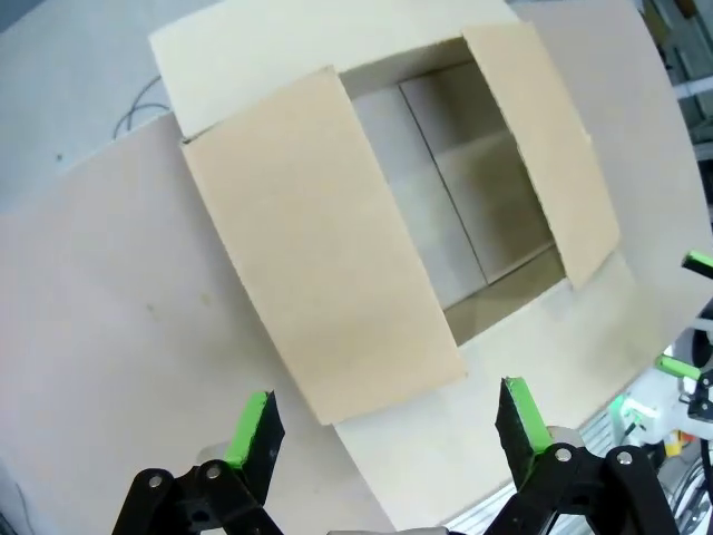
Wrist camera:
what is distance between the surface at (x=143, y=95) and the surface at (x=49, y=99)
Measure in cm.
39.3
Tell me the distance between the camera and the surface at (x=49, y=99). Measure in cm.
105.5
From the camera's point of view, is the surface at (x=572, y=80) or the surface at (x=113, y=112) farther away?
surface at (x=113, y=112)
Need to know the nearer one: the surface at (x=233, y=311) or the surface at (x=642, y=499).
surface at (x=642, y=499)
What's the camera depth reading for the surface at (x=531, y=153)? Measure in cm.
30.2
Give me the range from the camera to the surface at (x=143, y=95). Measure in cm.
115.0
